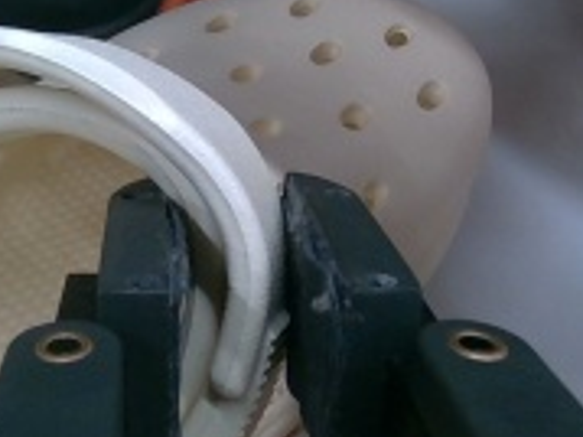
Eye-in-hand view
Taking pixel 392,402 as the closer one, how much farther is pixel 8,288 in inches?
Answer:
2.4 inches
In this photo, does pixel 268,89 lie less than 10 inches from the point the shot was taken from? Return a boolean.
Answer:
true
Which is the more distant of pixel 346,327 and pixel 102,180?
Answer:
pixel 102,180
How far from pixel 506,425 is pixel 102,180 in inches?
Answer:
4.5 inches
